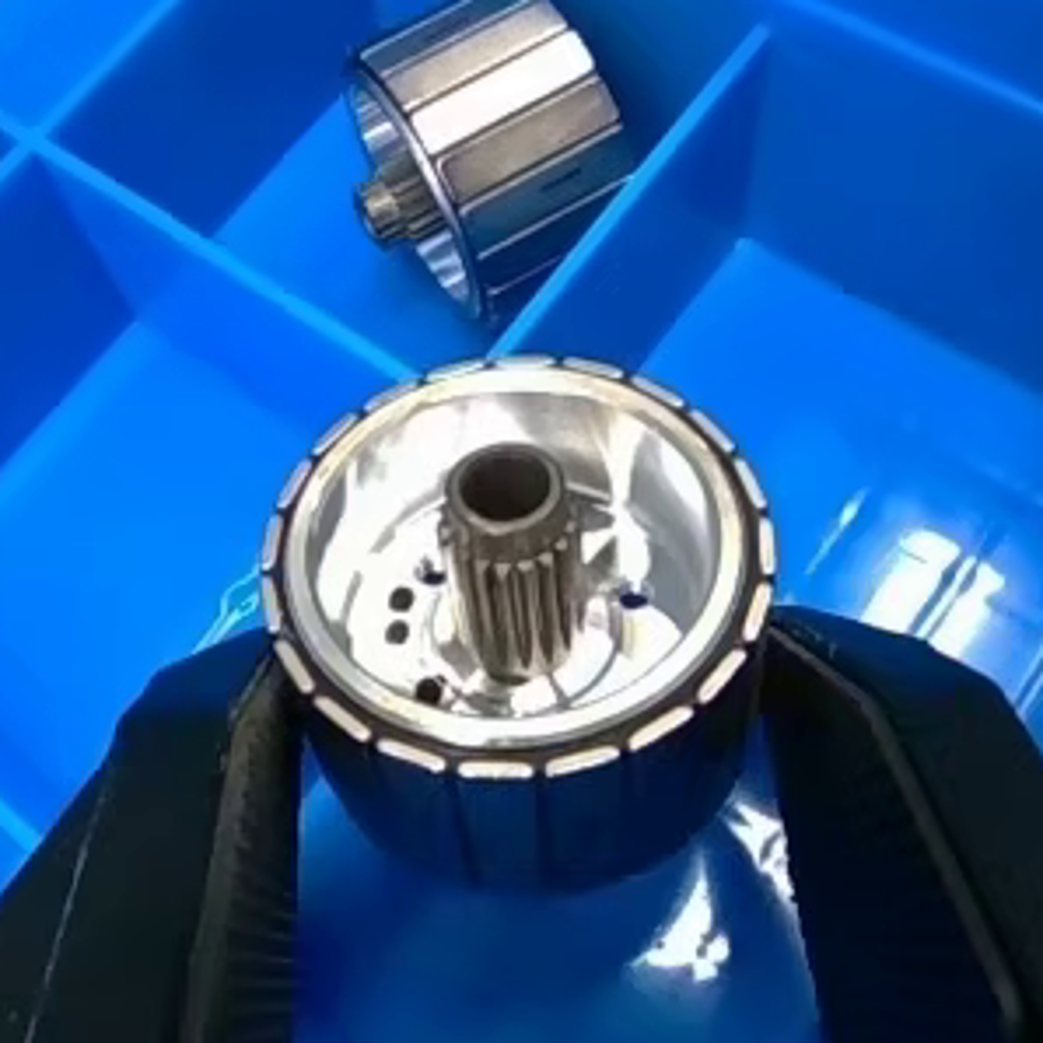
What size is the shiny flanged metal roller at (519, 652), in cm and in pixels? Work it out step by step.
Physical size ≈ 4.2 cm
Endpoints: (519, 358), (519, 887)
Size in the image = 887 − 358 = 529 px
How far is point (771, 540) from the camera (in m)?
0.10
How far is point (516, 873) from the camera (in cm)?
10.5
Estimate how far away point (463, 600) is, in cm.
10.0
